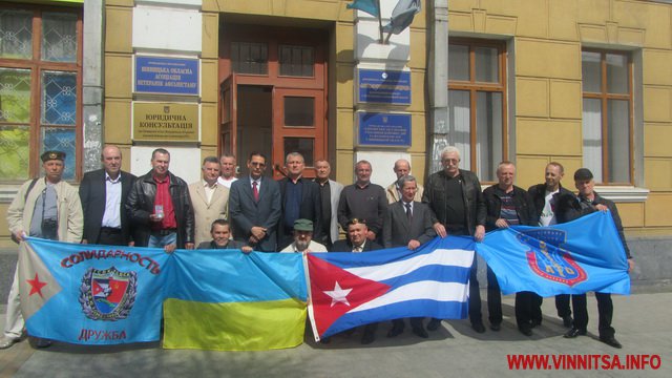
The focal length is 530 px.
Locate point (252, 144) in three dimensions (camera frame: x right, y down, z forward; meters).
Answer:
(-1.47, -0.79, 9.34)

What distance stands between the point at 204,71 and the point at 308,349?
418cm

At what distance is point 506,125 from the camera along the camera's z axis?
8.78 meters

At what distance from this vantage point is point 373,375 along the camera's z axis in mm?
4574

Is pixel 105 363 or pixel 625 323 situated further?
pixel 625 323

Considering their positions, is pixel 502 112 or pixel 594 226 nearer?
pixel 594 226

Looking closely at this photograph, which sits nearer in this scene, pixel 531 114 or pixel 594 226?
pixel 594 226

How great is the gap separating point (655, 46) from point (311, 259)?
25.7 ft

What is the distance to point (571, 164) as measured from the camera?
8.73 metres

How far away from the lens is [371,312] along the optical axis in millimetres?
5219

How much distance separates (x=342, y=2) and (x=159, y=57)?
2788 mm

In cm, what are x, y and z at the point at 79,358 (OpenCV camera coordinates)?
(-236, 156, 487)

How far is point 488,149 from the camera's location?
898 centimetres

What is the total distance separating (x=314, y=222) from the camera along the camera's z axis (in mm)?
6090

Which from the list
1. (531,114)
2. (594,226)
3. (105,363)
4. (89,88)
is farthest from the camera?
(531,114)

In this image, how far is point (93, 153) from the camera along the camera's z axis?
691 cm

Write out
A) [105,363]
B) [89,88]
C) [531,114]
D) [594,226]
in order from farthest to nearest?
[531,114]
[89,88]
[594,226]
[105,363]

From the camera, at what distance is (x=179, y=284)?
5.15 metres

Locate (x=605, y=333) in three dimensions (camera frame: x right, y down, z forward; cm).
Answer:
(281, 150, 552)

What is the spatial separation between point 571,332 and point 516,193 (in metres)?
1.60

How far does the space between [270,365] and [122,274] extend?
167cm

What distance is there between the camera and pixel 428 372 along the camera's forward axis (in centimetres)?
467

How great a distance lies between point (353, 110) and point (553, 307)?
3921mm
